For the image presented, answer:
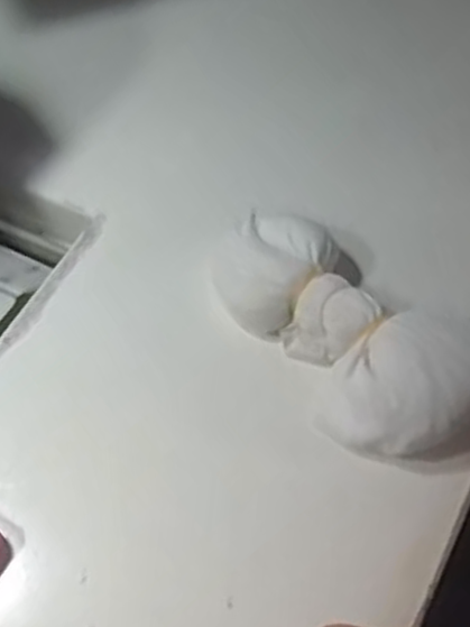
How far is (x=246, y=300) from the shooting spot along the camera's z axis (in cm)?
45.3

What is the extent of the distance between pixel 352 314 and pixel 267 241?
0.072m

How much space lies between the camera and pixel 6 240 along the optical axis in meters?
0.525

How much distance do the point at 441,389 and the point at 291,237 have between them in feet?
0.398

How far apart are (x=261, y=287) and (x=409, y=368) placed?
9.1 cm

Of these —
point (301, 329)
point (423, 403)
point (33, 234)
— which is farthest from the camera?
point (33, 234)

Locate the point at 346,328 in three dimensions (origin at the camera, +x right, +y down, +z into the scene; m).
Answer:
(0.056, 0.008, 0.424)

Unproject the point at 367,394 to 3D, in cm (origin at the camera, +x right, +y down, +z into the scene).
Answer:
(6.5, 4.0, 41.0)

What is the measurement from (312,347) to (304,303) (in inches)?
0.95

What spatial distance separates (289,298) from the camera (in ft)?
1.469

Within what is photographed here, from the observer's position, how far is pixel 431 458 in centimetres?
41.7

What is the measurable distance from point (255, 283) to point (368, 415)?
9.4cm

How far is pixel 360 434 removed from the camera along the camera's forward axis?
1.359 feet

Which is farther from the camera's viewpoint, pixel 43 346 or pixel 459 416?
pixel 43 346

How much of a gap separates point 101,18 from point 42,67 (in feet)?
0.204

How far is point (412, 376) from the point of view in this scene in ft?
1.319

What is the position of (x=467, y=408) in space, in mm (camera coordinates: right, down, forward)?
(111, 46, 402)

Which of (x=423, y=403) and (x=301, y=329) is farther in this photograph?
(x=301, y=329)

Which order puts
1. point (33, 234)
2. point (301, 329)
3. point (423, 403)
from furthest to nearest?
1. point (33, 234)
2. point (301, 329)
3. point (423, 403)

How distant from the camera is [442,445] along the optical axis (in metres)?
0.413

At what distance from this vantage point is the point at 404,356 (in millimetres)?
407

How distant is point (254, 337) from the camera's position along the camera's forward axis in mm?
461
